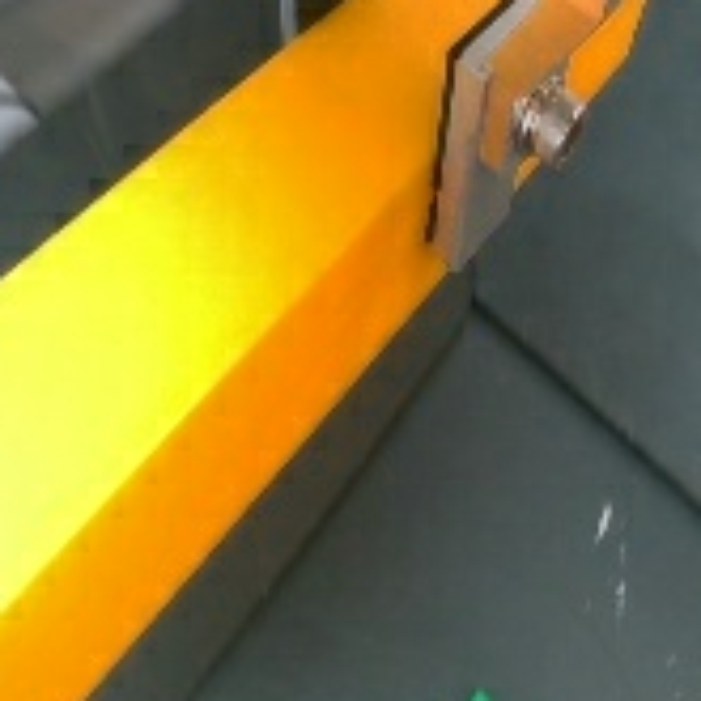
Q: distance from camera to the spot at pixel (681, 329)? (Unit: centimetres)
A: 36.8 cm.
Q: What's the spatial distance between the spot at pixel (295, 422) and the spot at pixel (159, 320)? (Unit: centimetres)
A: 3.7 cm.
Q: Where along the depth axis is the spot at pixel (516, 375), counting from the camera? (Unit: centimetres)
A: 41.1 cm.
Q: What's the z-distance of the spot at pixel (622, 112) from the camera? (Unit: centimetres)
A: 34.6 cm.
Q: Need depth of the spot at pixel (155, 503) from the camera. (Unit: centimetres)
A: 10.9 cm.
